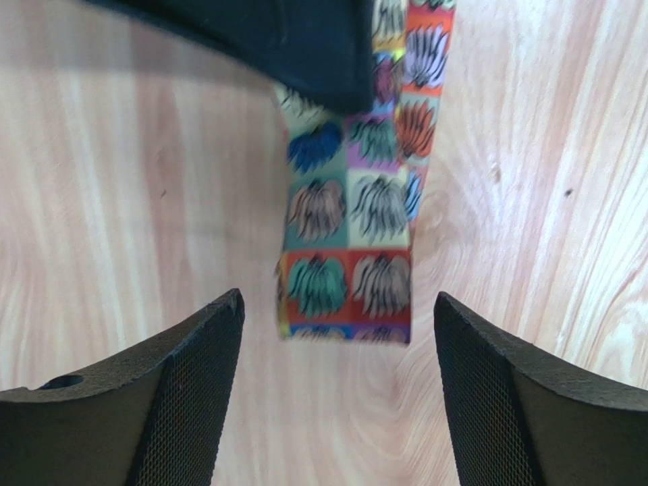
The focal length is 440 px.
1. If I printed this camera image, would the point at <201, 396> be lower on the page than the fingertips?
yes
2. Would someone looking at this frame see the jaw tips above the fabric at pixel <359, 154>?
no
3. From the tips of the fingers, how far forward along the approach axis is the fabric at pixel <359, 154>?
2 centimeters
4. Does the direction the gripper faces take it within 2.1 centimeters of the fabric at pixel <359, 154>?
no
